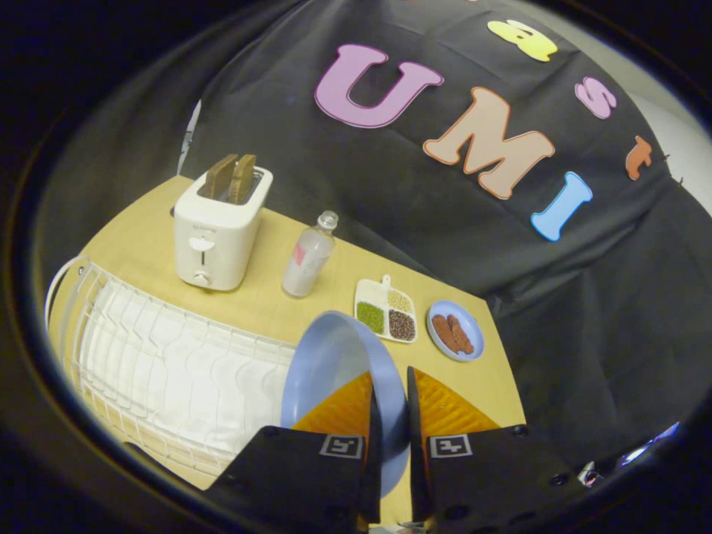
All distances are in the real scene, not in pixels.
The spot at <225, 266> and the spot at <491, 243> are 79.2 cm apart.
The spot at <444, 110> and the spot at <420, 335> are 69.1 cm apart.
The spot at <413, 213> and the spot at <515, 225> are 36.3 cm apart.
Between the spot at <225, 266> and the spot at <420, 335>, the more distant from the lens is the spot at <420, 335>.
